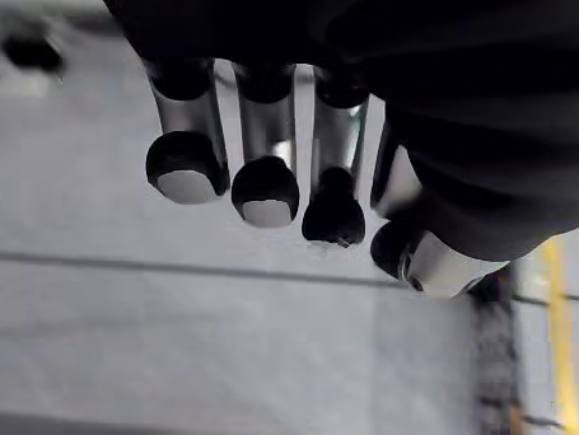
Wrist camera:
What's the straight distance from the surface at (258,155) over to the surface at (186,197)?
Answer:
2.8 cm.
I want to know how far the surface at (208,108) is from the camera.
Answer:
12.0 cm.
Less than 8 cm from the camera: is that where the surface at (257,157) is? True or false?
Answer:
False.
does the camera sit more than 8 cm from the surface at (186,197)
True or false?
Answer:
True.
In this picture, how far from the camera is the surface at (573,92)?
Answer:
4.3 cm.
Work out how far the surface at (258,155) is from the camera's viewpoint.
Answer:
13.5 cm.
